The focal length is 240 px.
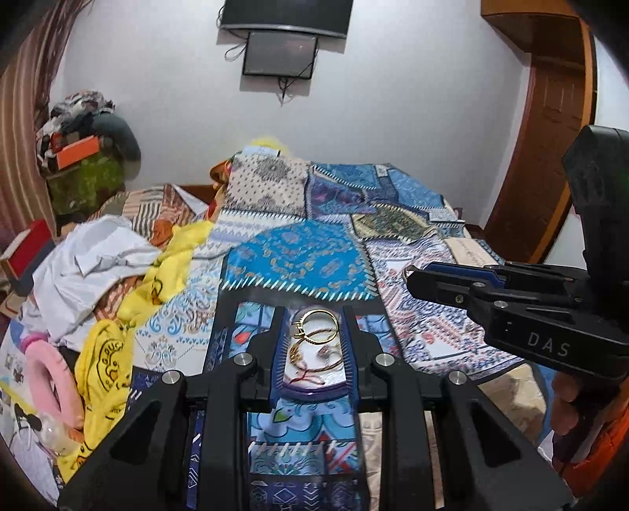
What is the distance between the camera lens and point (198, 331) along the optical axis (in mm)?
262

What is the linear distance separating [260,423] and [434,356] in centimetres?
18.3

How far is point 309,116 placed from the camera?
1.301 meters

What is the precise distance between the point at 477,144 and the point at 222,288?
2.123 metres

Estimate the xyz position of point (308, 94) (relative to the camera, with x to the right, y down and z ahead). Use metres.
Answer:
(-0.039, -0.946, 1.213)

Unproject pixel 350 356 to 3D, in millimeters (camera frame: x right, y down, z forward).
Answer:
(13, 38, 83)

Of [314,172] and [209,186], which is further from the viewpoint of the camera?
[209,186]

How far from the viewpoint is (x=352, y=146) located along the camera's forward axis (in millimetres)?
1458

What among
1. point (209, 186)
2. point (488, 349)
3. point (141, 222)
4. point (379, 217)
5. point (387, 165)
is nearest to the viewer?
point (488, 349)

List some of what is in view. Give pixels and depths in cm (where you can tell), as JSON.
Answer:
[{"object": "gold bangle", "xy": [318, 311]}, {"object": "wooden door", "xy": [550, 157]}, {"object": "red thread", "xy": [305, 377]}, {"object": "blue patchwork bedspread", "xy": [307, 256], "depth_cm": 37.8}]

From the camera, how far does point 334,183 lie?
73.9cm

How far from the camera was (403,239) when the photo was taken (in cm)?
46.8

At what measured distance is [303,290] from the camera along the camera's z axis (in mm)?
317

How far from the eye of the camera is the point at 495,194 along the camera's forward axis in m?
1.784

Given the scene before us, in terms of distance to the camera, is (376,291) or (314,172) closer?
(376,291)

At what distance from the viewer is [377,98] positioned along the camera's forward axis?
127.2cm

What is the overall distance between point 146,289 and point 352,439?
1.451ft

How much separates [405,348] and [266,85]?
146.1cm
